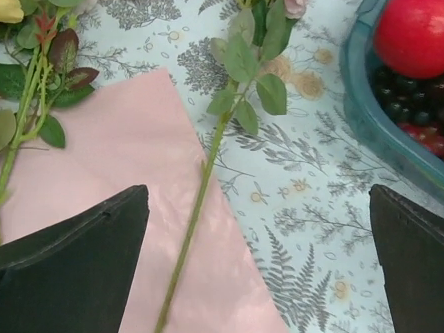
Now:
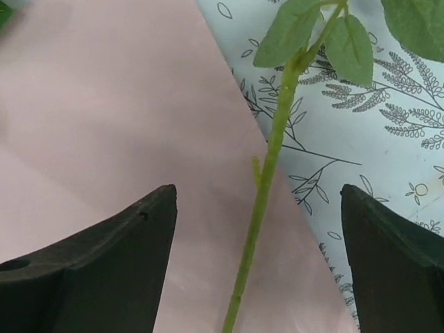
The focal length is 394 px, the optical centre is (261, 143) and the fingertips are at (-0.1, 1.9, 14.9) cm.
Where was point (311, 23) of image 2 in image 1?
[230, 103]
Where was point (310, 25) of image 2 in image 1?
[229, 103]
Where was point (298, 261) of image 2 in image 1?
[222, 224]
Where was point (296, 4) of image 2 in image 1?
[224, 93]
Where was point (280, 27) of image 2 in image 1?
[217, 100]
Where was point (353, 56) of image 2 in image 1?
[249, 119]
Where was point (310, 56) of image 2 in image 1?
[229, 116]
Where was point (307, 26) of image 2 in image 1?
[228, 103]
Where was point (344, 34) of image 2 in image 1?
[244, 109]
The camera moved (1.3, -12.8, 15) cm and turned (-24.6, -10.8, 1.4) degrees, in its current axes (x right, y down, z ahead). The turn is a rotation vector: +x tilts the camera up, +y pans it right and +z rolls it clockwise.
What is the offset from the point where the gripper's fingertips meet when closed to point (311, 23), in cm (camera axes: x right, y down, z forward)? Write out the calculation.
Match in image 1: (230, 103)
Lens distortion: small
With the camera's turn undone = (230, 103) rotated by (24.6, 10.8, -1.4) degrees = (303, -89)
Shift in y = -89 - 23 = -112 px
Pixels from centre = -89 - 143 = -232 px
Depth = (focal length * move down - pixels from centre * move ahead) / shift = (394 * (-12.8) - (-232) * 15) / (-112) = (-5043.2 - (-3480)) / (-112) = -1563.2 / (-112) = 14.0 cm
Right of the camera = (x - centre x) * depth / focal length = (311 - 261) * 14.0 / 394 = 1.8 cm
Down from the camera = (y - centre y) * depth / focal length = (23 - 143) * 14.0 / 394 = -4.3 cm
From the fingertips = (right, down, depth) - fingertips = (1.8, -4.3, 14.0) - (-0.1, 1.9, 14.9) = (1.9, -6.2, -0.9) cm
Between the fingers? no
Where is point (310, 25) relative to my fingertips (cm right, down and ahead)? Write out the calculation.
Match in image 1: (229, 103)
Lens distortion: small
With the camera's turn undone = (229, 103) rotated by (24.6, 10.8, -1.4) degrees = (302, -89)
Shift in y = -89 - 25 = -114 px
Pixels from centre = -89 - 143 = -232 px
Depth = (focal length * move down - pixels from centre * move ahead) / shift = (394 * (-12.8) - (-232) * 15) / (-114) = (-5043.2 - (-3480)) / (-114) = -1563.2 / (-114) = 13.7 cm
Right of the camera = (x - centre x) * depth / focal length = (310 - 261) * 13.7 / 394 = 1.7 cm
Down from the camera = (y - centre y) * depth / focal length = (25 - 143) * 13.7 / 394 = -4.1 cm
From the fingertips = (right, down, depth) - fingertips = (1.7, -4.1, 13.7) - (-0.1, 1.9, 14.9) = (1.8, -6.0, -1.2) cm
Between the fingers? no
